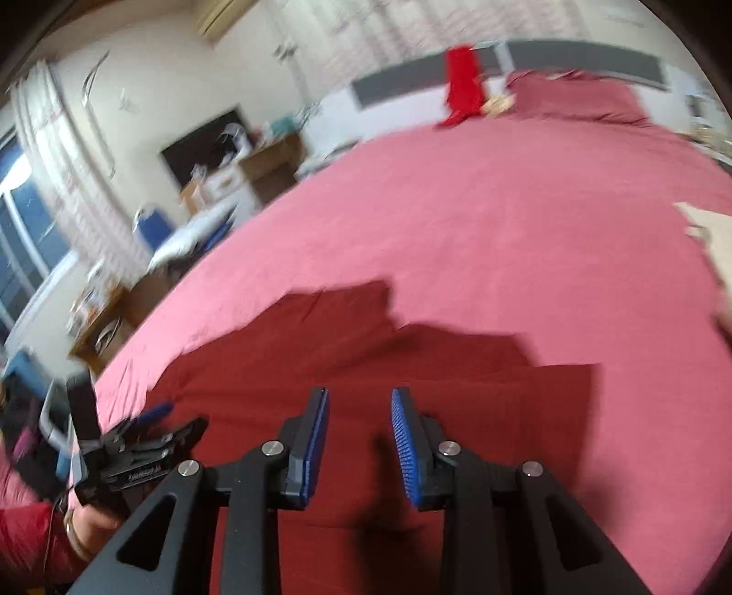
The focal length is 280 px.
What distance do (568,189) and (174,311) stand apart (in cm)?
75.6

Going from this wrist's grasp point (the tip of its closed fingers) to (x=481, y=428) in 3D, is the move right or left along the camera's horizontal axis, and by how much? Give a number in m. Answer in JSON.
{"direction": "right", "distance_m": 0.064}

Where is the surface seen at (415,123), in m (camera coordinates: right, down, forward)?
(0.313, -1.106, 1.296)

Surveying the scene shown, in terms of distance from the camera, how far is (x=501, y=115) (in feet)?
2.86

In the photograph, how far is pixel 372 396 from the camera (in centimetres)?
17.8

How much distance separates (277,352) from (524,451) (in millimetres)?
220

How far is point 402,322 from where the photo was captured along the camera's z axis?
22.9 cm

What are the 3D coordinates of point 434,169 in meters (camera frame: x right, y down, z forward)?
(0.158, -0.317, 0.522)

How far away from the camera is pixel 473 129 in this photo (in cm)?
77.6

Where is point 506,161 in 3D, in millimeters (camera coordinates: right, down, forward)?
(287, -309, 433)

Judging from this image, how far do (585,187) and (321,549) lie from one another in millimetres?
494

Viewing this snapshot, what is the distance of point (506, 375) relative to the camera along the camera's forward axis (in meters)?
0.15

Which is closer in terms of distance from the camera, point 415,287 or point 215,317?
point 415,287

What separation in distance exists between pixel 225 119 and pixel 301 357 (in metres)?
2.22

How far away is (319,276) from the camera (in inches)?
13.64

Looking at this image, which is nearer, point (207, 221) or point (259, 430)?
point (259, 430)

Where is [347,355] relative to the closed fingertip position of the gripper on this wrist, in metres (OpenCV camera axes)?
(-0.011, -0.009, 0.087)

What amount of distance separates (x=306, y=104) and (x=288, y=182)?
652 mm

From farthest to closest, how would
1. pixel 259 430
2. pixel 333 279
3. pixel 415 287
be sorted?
pixel 333 279
pixel 415 287
pixel 259 430

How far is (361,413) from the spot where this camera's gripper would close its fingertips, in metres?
0.05

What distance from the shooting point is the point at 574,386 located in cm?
12.7

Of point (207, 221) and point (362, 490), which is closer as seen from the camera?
point (362, 490)

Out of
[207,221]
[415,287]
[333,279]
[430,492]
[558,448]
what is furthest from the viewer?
[207,221]

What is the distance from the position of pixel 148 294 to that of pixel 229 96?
1758 mm

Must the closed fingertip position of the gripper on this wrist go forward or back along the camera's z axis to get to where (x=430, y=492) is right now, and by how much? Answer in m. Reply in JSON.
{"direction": "back", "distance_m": 0.066}

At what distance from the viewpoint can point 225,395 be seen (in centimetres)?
23.8

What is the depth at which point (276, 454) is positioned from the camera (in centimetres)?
7.4
